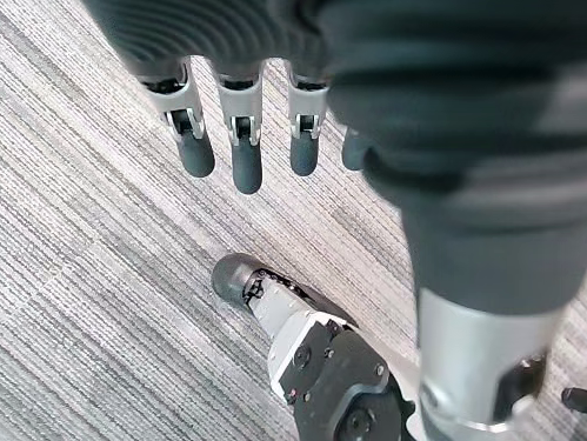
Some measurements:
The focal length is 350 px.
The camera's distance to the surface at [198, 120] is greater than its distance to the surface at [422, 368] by 0.072 m.
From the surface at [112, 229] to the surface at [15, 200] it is 0.125 m.
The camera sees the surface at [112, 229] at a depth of 0.466 m.
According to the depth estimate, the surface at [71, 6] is 0.509 m from the camera.
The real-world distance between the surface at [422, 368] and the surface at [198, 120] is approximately 0.115 m.
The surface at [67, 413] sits 0.418 m from the camera.
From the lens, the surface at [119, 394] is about 0.432 m away.
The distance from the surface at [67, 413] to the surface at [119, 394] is 0.063 m.
